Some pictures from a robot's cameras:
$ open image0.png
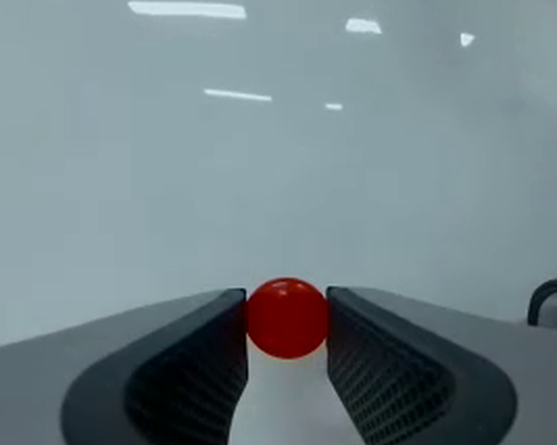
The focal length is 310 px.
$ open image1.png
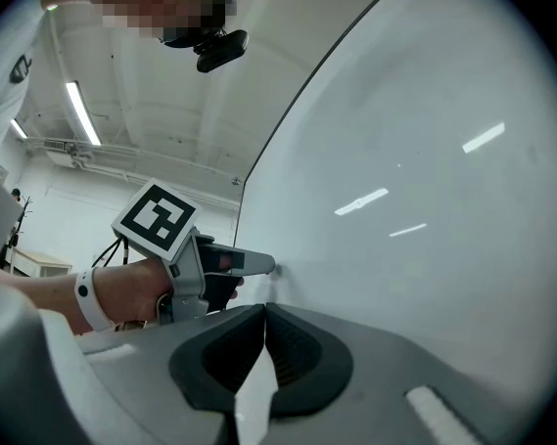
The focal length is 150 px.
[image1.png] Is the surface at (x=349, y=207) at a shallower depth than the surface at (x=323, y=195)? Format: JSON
{"estimate": true}
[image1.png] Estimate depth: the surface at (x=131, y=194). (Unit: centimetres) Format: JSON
{"estimate_cm": 236.6}
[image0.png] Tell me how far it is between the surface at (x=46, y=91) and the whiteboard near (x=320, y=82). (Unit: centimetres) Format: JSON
{"estimate_cm": 19.4}
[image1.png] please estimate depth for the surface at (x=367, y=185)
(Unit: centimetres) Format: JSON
{"estimate_cm": 11.8}
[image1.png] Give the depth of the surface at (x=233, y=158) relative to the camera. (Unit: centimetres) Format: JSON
{"estimate_cm": 326.1}
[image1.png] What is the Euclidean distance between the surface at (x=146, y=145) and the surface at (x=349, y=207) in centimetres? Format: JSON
{"estimate_cm": 428.2}
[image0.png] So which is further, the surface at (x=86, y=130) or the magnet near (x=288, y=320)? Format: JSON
{"estimate": "surface at (x=86, y=130)"}
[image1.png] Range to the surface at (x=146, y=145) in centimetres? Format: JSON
{"estimate_cm": 248.8}
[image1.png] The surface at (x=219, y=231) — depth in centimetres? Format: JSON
{"estimate_cm": 324.7}
